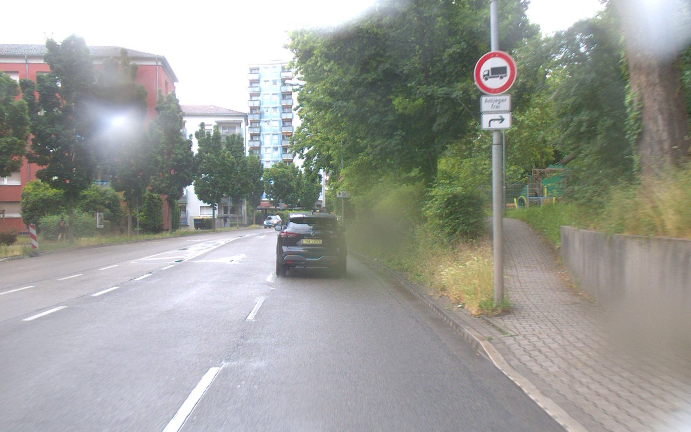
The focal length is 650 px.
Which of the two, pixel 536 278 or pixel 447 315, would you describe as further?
pixel 536 278

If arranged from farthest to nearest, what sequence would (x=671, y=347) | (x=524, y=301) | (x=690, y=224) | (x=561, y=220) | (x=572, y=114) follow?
1. (x=561, y=220)
2. (x=572, y=114)
3. (x=524, y=301)
4. (x=690, y=224)
5. (x=671, y=347)

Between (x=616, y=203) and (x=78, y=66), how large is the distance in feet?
103

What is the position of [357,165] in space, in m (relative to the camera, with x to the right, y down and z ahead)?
(0.64, -2.53, 34.49)

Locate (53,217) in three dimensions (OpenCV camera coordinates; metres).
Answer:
(-20.81, 0.10, 46.69)

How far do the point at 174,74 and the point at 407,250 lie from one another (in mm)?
52135

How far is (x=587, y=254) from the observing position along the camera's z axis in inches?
418

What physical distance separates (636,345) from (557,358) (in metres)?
0.94

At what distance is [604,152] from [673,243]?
4790mm

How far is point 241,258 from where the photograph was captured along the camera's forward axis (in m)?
23.4

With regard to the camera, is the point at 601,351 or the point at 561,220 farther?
the point at 561,220

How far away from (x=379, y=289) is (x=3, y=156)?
765 inches

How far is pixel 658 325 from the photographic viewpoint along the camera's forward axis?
25.4 feet

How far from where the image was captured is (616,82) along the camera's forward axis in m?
10.7

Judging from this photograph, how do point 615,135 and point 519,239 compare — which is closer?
point 615,135

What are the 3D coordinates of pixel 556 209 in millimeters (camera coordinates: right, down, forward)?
(5570, -162, 17282)

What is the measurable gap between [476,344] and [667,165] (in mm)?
3671

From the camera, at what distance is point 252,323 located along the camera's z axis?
9.17 meters

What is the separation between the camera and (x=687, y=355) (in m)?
6.48

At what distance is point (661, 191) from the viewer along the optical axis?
314 inches

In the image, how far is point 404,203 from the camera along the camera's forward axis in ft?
69.2

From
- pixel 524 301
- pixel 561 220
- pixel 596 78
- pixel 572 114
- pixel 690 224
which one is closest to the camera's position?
pixel 690 224

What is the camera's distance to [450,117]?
17837 mm
